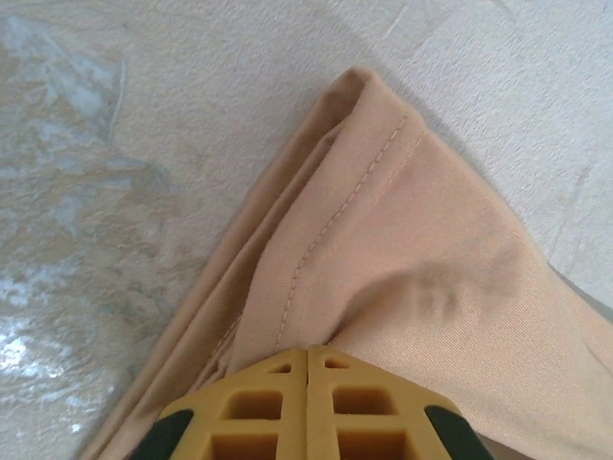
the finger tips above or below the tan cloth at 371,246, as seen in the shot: Below
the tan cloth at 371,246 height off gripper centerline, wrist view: Up 2.2 cm
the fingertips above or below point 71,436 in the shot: Above
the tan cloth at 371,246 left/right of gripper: Right
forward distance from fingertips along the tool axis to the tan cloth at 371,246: 2.1 cm
